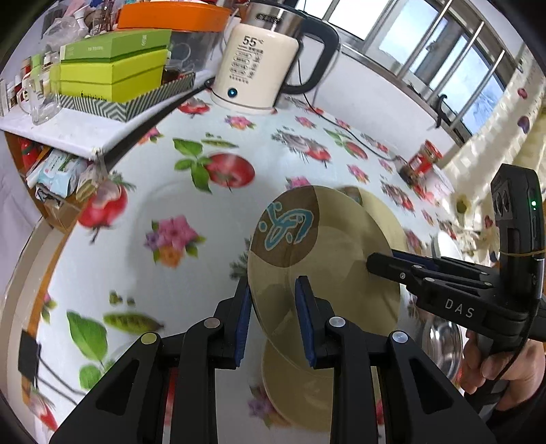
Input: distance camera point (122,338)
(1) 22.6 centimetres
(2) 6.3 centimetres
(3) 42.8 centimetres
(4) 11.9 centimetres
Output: (4)
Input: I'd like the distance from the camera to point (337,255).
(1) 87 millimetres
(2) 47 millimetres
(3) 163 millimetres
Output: (3)
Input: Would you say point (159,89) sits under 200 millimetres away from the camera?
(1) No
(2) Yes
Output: (1)
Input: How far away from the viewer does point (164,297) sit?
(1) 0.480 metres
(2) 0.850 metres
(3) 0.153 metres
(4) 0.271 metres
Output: (3)
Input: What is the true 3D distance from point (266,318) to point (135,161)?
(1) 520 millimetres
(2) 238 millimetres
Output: (2)
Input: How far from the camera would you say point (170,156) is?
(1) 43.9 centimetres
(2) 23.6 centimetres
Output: (2)
